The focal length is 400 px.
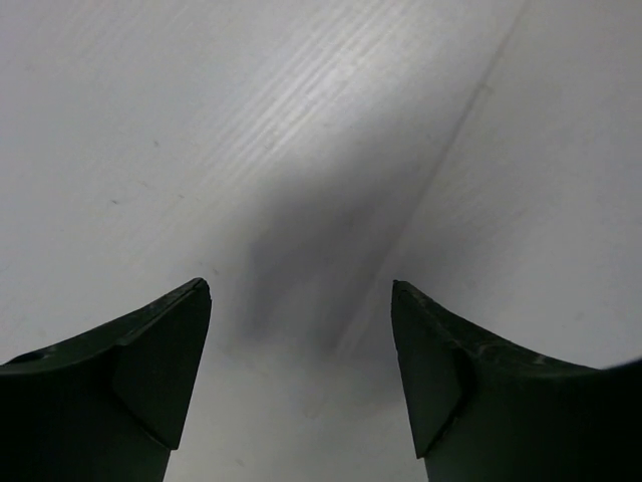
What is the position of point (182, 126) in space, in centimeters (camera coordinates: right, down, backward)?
(-5.9, -5.4, -17.7)

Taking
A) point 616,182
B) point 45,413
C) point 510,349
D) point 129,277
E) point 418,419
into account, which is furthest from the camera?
point 129,277

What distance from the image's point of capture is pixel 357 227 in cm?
18.4

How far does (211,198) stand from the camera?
0.19 meters

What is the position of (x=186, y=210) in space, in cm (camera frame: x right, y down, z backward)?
(-6.1, -1.6, -18.8)

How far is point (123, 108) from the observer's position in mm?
177

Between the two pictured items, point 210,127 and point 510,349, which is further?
point 210,127

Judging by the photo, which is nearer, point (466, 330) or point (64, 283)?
point (466, 330)

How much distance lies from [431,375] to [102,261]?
17.2 centimetres

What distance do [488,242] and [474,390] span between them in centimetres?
12.4

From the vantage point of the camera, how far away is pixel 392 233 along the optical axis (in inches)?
7.22

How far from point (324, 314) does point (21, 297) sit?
0.16m

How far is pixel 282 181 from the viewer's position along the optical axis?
0.593 feet

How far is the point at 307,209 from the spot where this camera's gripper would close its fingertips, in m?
0.05

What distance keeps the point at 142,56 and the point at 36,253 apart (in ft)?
0.38

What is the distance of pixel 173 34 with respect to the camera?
16.7 cm

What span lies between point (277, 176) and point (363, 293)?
0.07 meters

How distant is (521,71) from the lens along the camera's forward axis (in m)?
0.16

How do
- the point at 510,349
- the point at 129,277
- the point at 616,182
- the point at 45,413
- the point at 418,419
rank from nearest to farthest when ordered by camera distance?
1. the point at 45,413
2. the point at 510,349
3. the point at 418,419
4. the point at 616,182
5. the point at 129,277

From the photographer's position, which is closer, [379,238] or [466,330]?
[466,330]

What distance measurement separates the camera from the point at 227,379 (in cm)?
21.3

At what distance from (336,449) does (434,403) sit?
0.15 metres

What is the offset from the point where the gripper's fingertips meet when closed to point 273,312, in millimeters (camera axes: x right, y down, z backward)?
(-15, 18, -50)

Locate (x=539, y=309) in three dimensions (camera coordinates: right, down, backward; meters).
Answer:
(0.109, 0.031, -0.188)

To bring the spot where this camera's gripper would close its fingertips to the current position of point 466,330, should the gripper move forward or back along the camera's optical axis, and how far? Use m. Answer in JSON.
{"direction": "back", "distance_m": 0.056}

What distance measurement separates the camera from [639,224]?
0.17 m

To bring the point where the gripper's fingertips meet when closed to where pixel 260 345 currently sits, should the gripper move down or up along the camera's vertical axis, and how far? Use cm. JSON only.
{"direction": "down", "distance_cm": 3.6}
